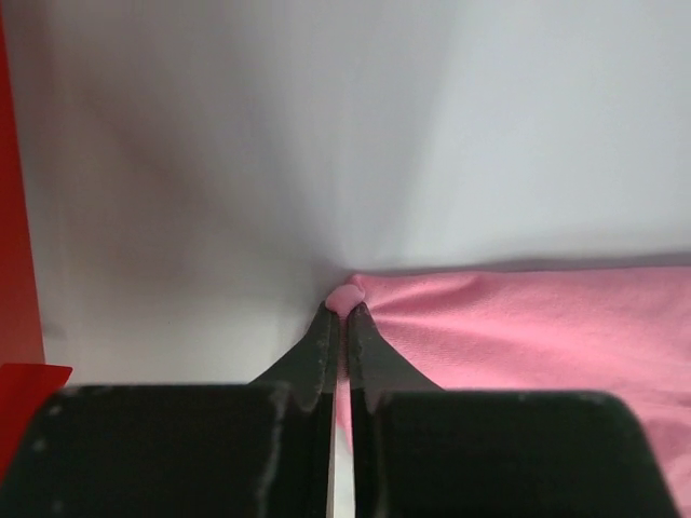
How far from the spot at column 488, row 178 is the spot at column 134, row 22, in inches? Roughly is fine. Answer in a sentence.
Between the spot at column 134, row 22 and the spot at column 488, row 178, the distance is 4 in.
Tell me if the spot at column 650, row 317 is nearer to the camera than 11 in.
Yes.
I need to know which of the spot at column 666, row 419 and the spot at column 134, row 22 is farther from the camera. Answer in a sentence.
Of the spot at column 666, row 419 and the spot at column 134, row 22, the one farther from the camera is the spot at column 666, row 419.
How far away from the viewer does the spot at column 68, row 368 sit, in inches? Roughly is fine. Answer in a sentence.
From the lens, the spot at column 68, row 368 is about 5 in away.
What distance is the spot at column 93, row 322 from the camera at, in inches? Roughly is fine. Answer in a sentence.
From the lens, the spot at column 93, row 322 is about 5 in away.
